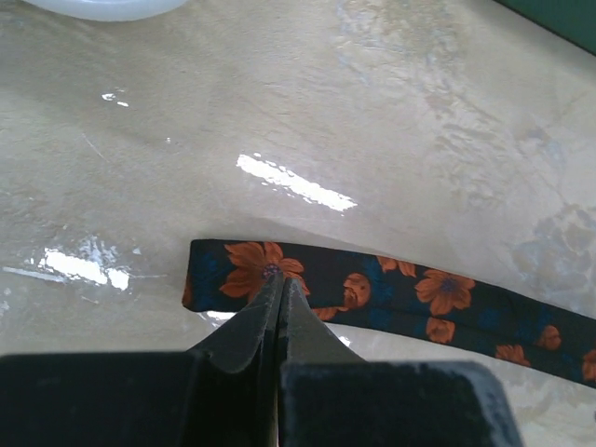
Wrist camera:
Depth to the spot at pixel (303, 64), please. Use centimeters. 20.4 centimeters
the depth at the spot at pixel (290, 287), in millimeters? 130 millimeters
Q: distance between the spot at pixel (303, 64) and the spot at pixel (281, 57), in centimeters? 1.3 centimeters
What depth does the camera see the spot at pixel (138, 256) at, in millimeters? 187 millimeters
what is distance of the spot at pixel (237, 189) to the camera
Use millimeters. 199 millimeters
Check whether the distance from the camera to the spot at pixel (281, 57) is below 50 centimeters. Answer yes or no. Yes
